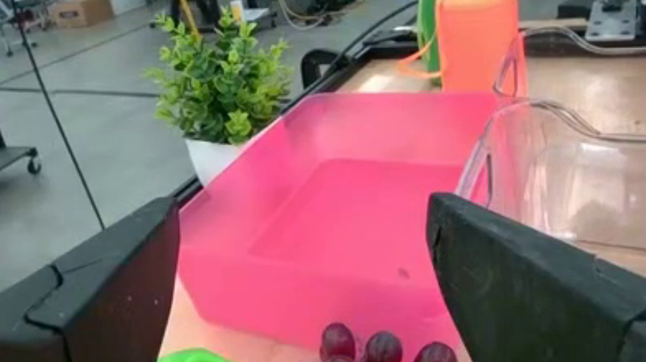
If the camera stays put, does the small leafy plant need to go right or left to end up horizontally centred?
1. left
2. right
2. right
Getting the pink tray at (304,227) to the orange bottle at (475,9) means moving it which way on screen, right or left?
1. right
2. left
1. right
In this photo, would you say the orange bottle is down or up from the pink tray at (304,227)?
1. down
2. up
2. up
